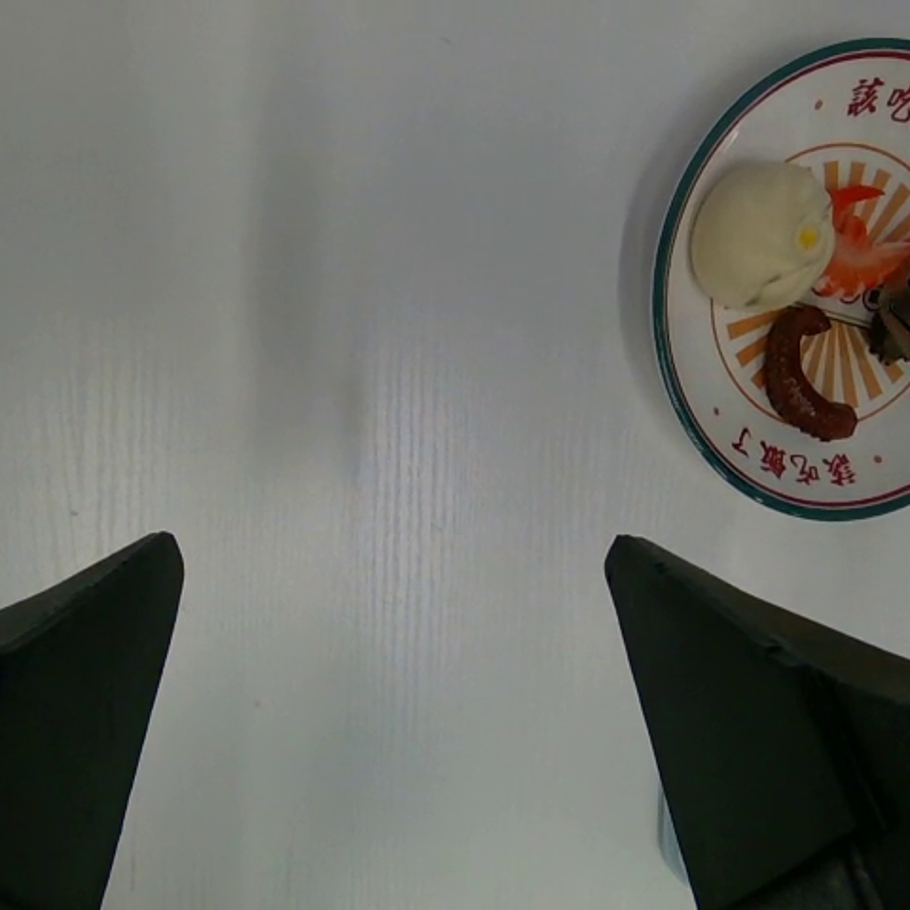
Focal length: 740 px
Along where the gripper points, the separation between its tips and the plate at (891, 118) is 23 cm.
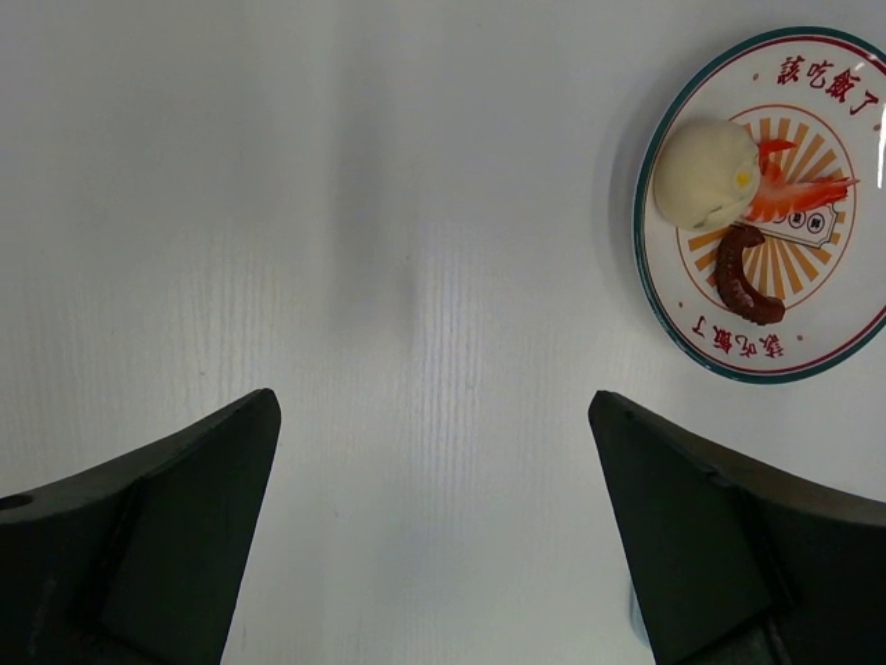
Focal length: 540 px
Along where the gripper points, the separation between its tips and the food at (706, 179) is 16 cm.
